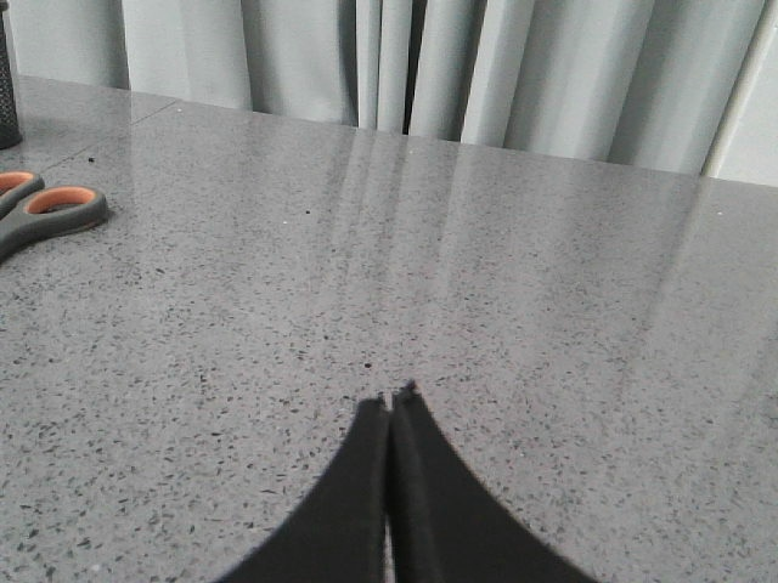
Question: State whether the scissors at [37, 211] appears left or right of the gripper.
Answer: Left

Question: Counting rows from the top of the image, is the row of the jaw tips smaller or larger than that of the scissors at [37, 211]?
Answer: Larger

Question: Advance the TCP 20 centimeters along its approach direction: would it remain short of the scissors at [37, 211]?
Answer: Yes

